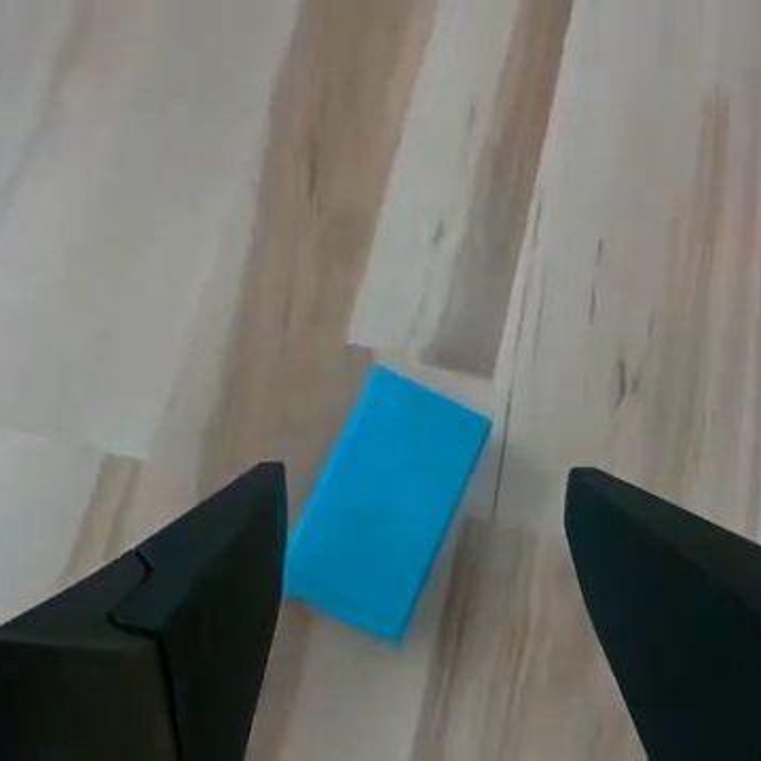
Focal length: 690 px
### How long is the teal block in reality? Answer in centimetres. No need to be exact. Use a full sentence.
A ruler laid along the teal block would read about 7 centimeters.

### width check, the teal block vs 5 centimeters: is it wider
No

